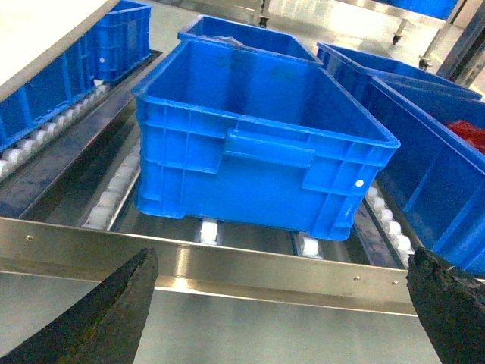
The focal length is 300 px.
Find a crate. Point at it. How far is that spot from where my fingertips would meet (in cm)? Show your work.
Where the fingertips would meet: pixel (274, 257), depth: about 10.1 cm
Crate: pixel (255, 138), depth: about 33.2 cm
Ahead = object depth - fingertip depth = 33.2 - 10.1 = 23.1 cm
Right of the fingertips: about -0.1 cm
Down from the fingertips: about -7.7 cm
Straight-line distance = sqrt(ahead^2 + right^2 + down^2) = sqrt(23.1^2 + (-0.1)^2 + (-7.7)^2) = 24.3 cm
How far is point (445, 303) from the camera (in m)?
0.078
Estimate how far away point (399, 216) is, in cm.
57.1
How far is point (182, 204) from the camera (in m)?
0.394
